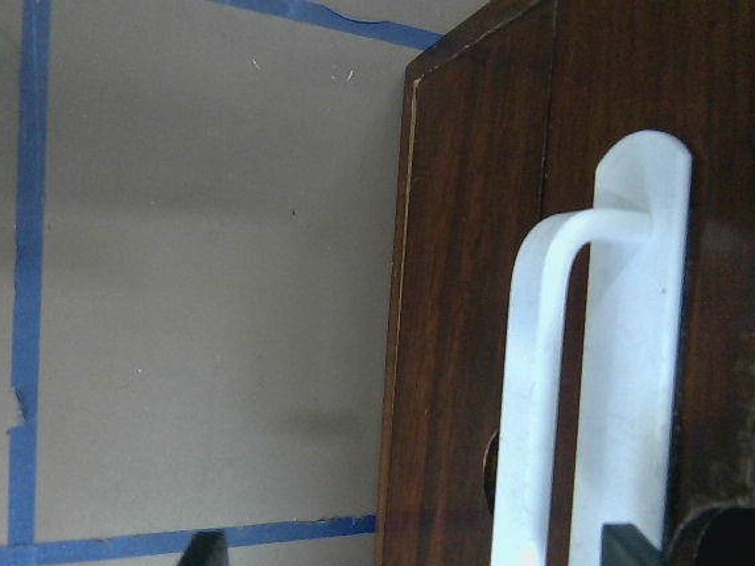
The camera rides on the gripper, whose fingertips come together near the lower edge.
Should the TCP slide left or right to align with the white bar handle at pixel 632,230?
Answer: right
